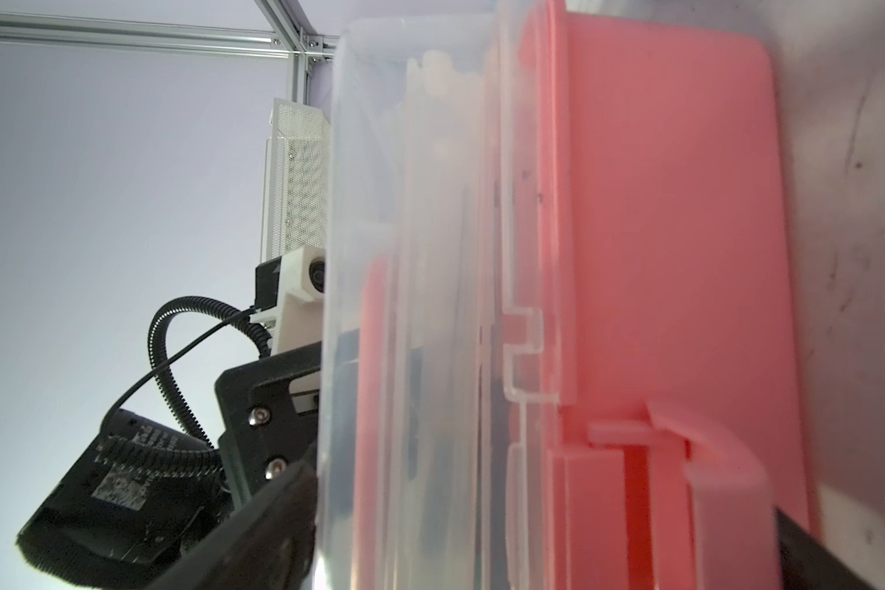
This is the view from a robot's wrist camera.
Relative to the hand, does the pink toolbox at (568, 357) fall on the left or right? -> right
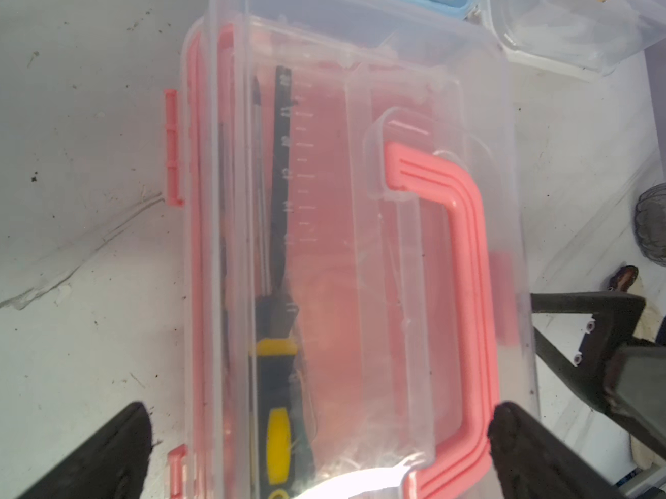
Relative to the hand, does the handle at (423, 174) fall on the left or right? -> right
